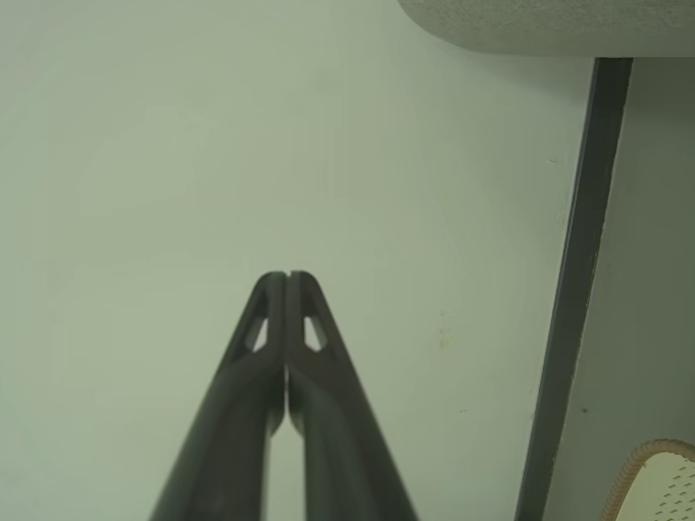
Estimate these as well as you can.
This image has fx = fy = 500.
Need depth of the spot at (x=228, y=53) from the camera.
50.3 cm
Please determine how far apart the spot at (x=228, y=53) and the spot at (x=609, y=233) are.
51.1 cm
Not the pixel distance, the real one: how far is the spot at (x=544, y=345) from the spot at (x=447, y=321)?
15.6 cm
So how far is the spot at (x=166, y=396) from the spot at (x=609, y=39)?
59.9 cm
depth from camera for the spot at (x=447, y=321)
68.1 cm
